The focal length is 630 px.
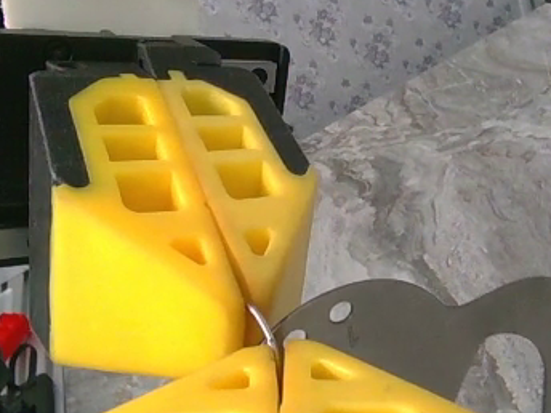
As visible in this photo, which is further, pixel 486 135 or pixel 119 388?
pixel 486 135

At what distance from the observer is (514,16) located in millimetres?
856

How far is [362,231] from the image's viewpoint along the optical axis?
596 millimetres

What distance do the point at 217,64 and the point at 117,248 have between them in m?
0.062

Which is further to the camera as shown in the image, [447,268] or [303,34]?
[303,34]

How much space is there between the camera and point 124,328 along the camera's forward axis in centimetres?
10.5

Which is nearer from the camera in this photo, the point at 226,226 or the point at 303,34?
the point at 226,226

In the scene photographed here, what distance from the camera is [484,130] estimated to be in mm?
641

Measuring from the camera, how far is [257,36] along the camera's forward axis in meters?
0.750

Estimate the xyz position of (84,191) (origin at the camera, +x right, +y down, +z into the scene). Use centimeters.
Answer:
(-3.2, -0.3, 10.3)

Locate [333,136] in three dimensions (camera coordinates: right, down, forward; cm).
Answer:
(7.0, -8.4, 74.7)

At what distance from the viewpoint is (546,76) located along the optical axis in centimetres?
66.9

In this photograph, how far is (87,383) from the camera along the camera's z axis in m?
0.590

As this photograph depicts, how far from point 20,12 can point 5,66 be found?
0.014 meters

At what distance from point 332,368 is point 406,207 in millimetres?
526

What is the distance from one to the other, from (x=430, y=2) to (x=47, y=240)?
31.02 inches

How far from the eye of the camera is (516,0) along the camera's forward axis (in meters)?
0.845

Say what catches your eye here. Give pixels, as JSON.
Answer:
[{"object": "keyring", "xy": [260, 320]}]
